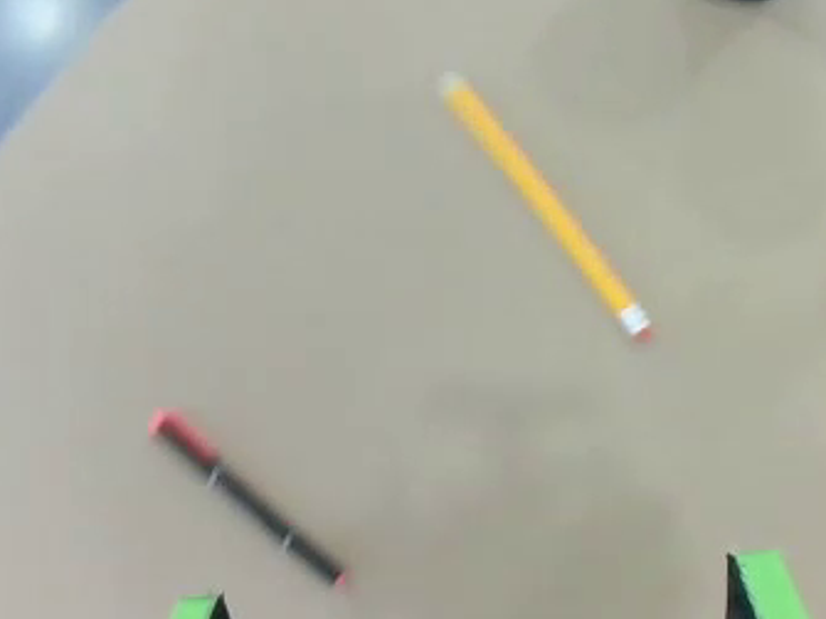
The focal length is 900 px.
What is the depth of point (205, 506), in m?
0.470
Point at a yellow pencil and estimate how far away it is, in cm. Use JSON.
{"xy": [459, 99], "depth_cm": 48.0}
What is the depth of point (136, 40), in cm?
51.0
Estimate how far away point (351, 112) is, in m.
0.489
